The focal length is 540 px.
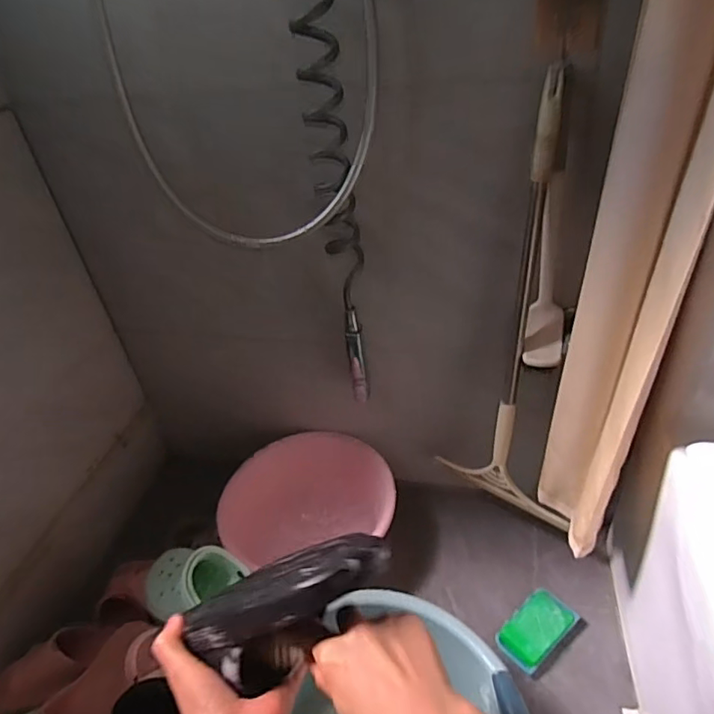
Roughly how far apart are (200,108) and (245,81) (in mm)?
69

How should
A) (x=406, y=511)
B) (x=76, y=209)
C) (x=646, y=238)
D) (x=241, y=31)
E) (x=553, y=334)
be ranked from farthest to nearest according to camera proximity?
(x=406, y=511) > (x=76, y=209) > (x=553, y=334) > (x=241, y=31) > (x=646, y=238)

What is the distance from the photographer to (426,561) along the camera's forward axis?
0.958 metres

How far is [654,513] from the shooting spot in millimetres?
680

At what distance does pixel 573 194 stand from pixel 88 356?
828mm

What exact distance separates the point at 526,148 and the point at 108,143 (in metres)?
0.581

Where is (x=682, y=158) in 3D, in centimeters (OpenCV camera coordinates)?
(29.2, -17.8, 48.6)

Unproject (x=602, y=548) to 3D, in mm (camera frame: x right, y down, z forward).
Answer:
(416, 324, 917)

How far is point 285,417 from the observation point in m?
1.078

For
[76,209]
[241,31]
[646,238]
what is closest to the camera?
[646,238]

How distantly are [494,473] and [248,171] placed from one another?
59.7 centimetres

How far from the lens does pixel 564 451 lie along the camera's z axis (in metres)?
0.742

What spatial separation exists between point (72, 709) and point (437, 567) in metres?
0.574

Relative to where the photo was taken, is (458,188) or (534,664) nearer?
(458,188)

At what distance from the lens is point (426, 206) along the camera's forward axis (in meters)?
0.741

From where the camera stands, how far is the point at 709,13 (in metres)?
0.416

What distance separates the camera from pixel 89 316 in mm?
956

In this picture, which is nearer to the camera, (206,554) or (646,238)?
(646,238)

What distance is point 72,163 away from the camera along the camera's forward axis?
2.660 ft

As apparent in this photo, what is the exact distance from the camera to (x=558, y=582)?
91.3 centimetres

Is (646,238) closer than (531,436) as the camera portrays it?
Yes

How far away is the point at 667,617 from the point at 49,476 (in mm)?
923

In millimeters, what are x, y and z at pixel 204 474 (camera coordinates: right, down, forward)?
(-319, 245, 1133)
